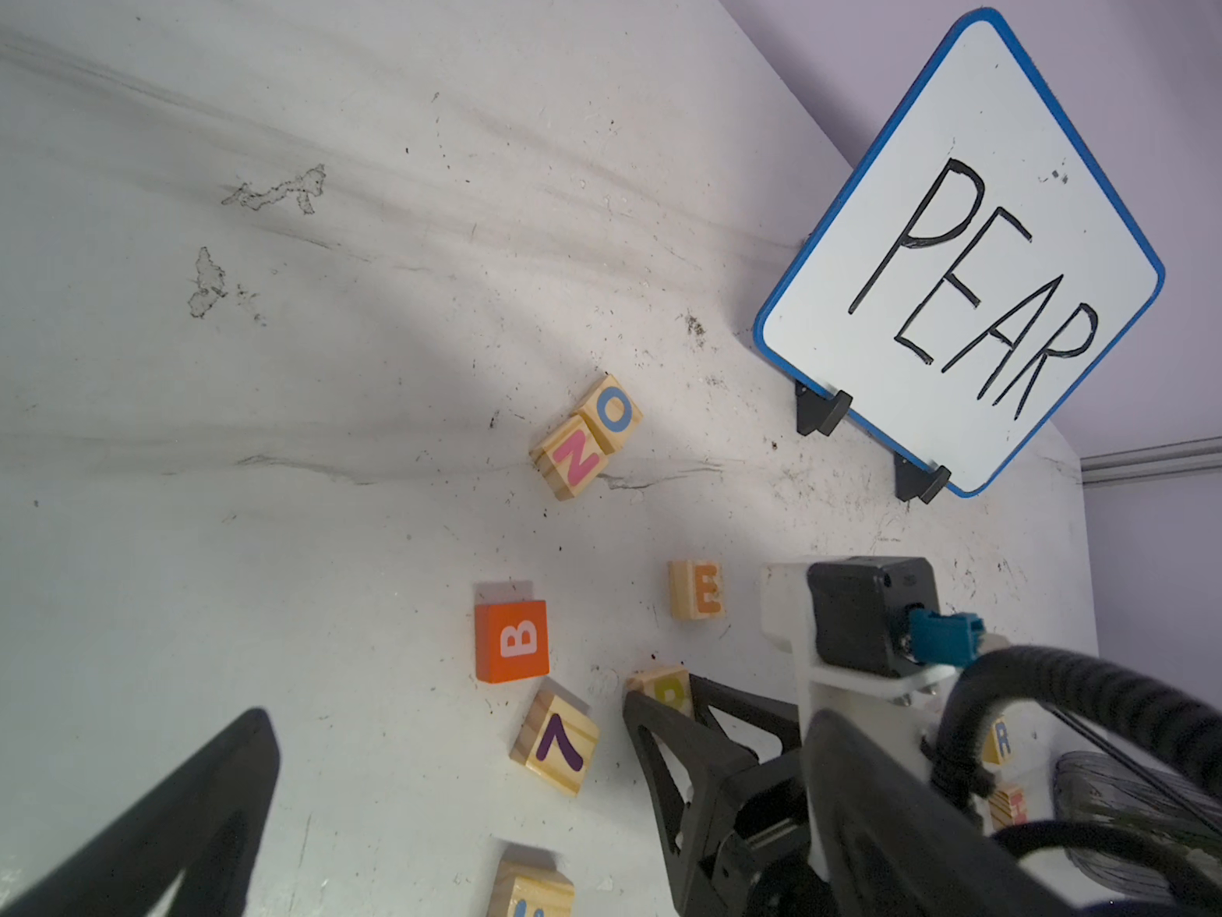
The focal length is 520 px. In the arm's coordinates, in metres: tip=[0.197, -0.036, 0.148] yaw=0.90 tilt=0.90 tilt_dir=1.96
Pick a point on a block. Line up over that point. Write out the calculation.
Block: at (556, 736)
Where the gripper would land: (366, 668)
Offset right in the picture ≈ 0.079 m
Offset up in the picture ≈ -0.029 m
Picture right, in the arm's axes = (cos(yaw), sin(yaw)) = (cos(0.90), sin(0.90)) = (0.622, 0.783)
Picture up, in the arm's axes = (-sin(yaw), cos(yaw)) = (-0.783, 0.622)
Move = offset right × picture right + offset up × picture up = 0.079 × (0.622, 0.783) + (-0.029) × (-0.783, 0.622) = (0.072, 0.044) m
Goal = tip + move = (0.197, -0.036) + (0.072, 0.044) = (0.269, 0.008) m
Length of the move = √(0.072² + 0.044²) = 0.084 m
Lined up to begin with (within 0.02 m)? 0.084 ≥ 0.02, so no
